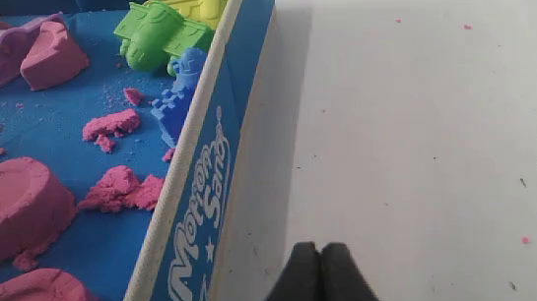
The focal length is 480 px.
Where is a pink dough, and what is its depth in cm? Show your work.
Location: (37, 210)
Edges: (37, 161), (37, 254)
Size in pixels = 254 − 161 = 93 px
Physical size ≈ 5.9 cm
Distance from the camera = focal length × physical size / size in pixels = 480 × 5.9 / 93 = 30.5 cm
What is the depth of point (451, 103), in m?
0.360
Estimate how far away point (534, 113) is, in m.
0.345
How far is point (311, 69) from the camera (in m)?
0.405
